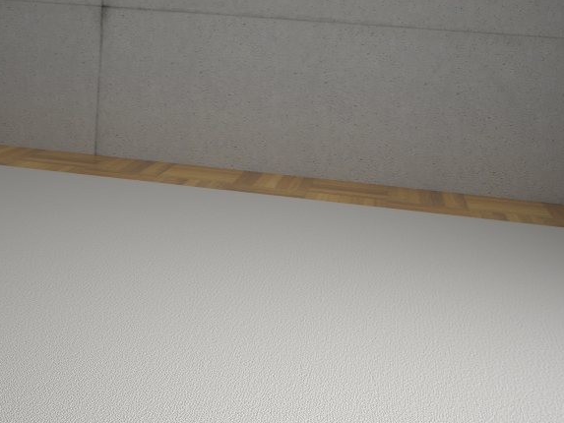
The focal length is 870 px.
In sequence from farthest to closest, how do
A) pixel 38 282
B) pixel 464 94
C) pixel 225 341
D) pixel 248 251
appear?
pixel 464 94, pixel 248 251, pixel 38 282, pixel 225 341

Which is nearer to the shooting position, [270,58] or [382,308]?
[382,308]

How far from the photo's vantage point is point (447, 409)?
274cm

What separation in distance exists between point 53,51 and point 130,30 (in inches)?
24.0

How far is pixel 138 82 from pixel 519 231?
9.16 feet

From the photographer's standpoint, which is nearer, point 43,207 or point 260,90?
point 43,207

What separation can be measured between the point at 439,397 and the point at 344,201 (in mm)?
2739

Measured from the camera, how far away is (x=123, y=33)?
240 inches

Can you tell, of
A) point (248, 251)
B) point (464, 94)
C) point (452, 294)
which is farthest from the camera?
point (464, 94)

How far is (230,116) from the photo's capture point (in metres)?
6.12

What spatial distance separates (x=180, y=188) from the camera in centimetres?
544

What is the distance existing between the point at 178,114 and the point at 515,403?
3.85 m

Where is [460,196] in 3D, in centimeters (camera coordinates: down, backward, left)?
(-11, -594, -118)

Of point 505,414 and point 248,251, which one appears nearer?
point 505,414

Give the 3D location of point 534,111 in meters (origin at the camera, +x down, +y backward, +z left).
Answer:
(-0.67, -5.85, -1.66)

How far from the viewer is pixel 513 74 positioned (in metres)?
5.81

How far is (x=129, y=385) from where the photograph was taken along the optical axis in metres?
2.68

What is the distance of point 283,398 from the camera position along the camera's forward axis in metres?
2.70

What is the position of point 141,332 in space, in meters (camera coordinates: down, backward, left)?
(0.42, -3.09, 0.50)

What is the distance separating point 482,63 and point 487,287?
2.30m

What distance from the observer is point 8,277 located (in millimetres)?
3515

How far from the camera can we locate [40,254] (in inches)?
152

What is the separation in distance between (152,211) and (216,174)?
3.98 ft
